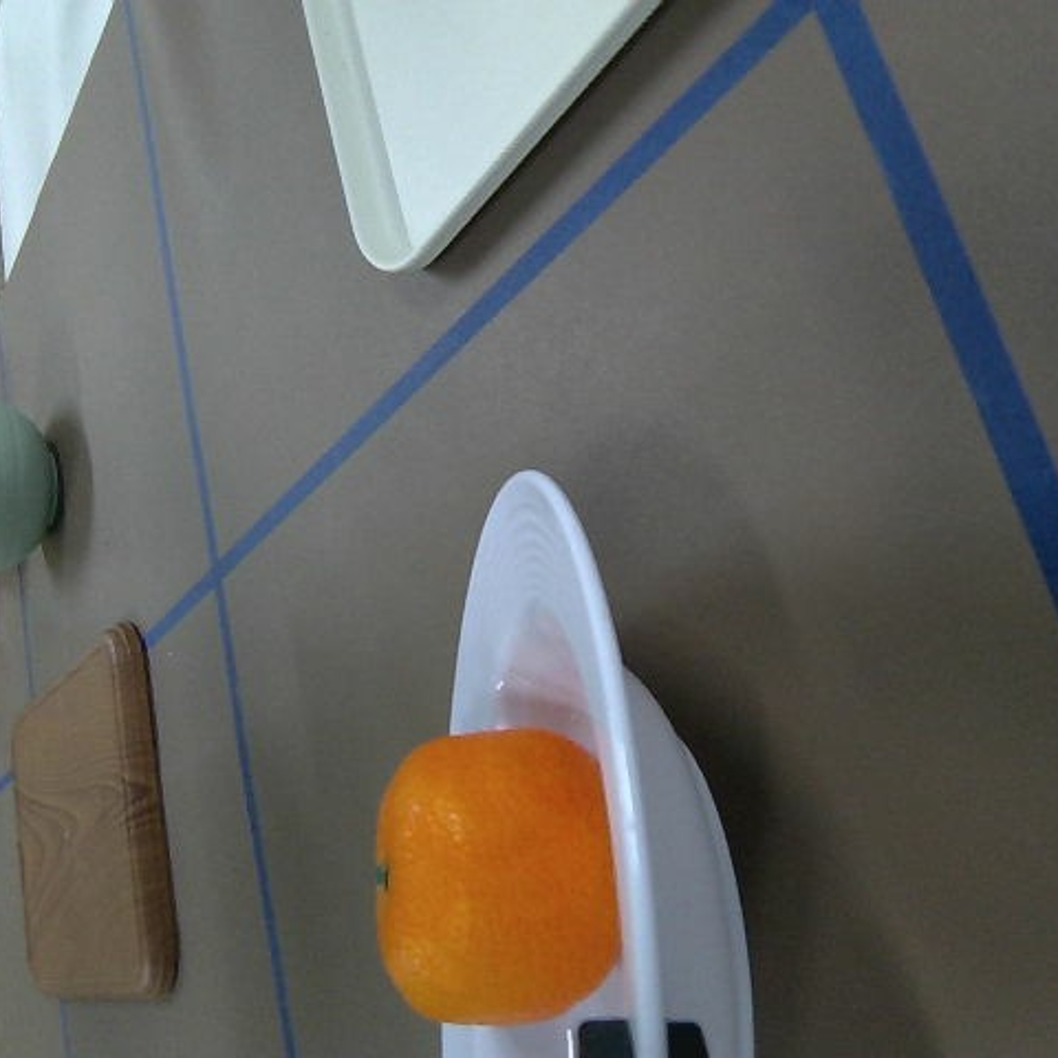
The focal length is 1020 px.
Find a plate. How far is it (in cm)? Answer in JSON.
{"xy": [541, 660], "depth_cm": 26.3}
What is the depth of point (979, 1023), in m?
0.205
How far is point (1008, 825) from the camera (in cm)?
20.0
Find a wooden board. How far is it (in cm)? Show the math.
Pixel: (95, 865)
Edge pixels: (76, 669), (107, 998)
Span in pixels = √((107 − 76)² + (998 − 669)²) = 330 px
Real span ≈ 20.4 cm
Distance = focal length × real span ÷ span in pixels = 1020 × 20.4 ÷ 330 = 63.1 cm
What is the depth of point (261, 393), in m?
0.479
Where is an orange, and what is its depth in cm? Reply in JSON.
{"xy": [497, 880], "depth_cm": 19.2}
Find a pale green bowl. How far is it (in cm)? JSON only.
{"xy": [3, 468], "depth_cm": 70.6}
